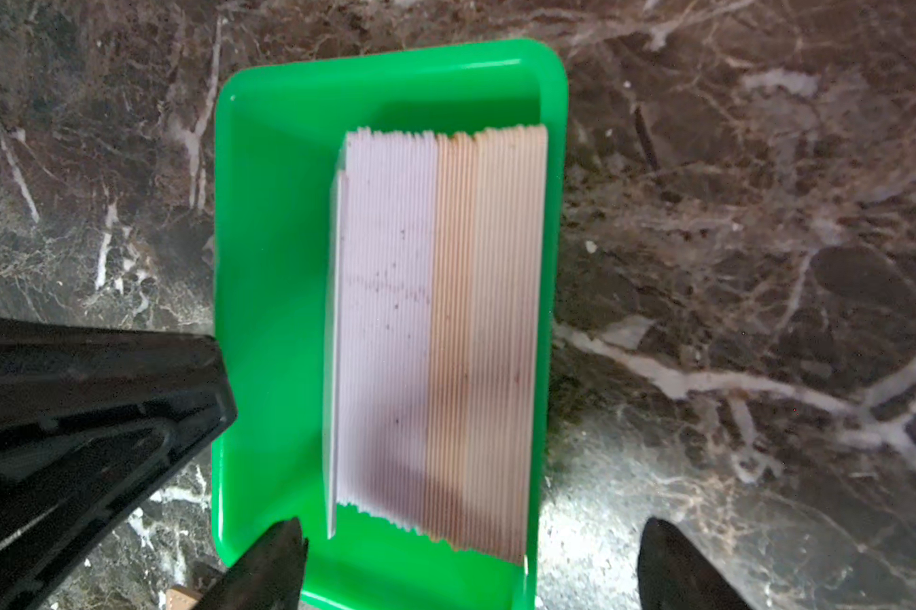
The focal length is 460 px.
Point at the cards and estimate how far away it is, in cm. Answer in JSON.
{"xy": [440, 320], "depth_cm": 10.0}
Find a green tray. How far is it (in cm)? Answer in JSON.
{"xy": [272, 215], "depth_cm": 13.6}
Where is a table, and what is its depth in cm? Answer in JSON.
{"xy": [808, 215], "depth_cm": 11.0}
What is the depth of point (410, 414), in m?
0.103
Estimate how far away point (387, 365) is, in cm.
10.5
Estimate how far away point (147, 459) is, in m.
0.100
